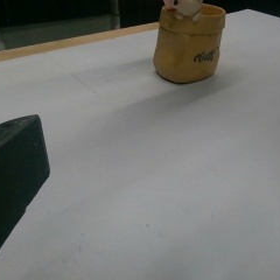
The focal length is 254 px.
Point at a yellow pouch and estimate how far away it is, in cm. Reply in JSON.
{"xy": [189, 43], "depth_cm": 28.3}
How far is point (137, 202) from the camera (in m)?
0.173
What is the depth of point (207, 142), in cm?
22.7
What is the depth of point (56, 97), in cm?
27.5
